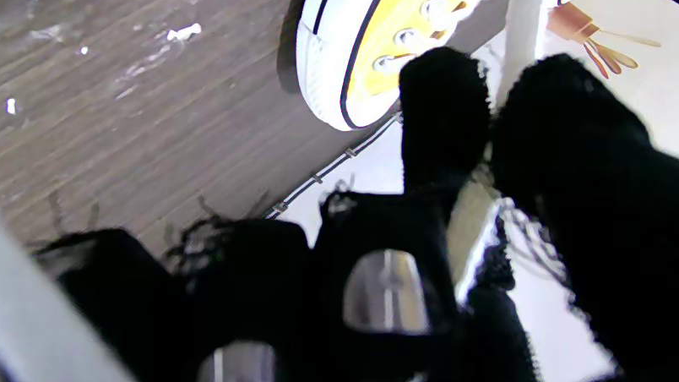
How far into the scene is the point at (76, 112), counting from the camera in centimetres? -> 16.6cm
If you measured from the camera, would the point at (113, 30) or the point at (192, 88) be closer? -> The point at (113, 30)
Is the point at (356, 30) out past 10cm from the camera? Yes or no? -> Yes
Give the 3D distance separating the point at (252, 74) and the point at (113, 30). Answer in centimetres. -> 9.7cm
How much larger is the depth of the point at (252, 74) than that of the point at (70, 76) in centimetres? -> 9.0cm
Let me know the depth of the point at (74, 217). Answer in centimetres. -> 22.2cm
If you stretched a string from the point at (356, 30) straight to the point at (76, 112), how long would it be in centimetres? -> 12.0cm
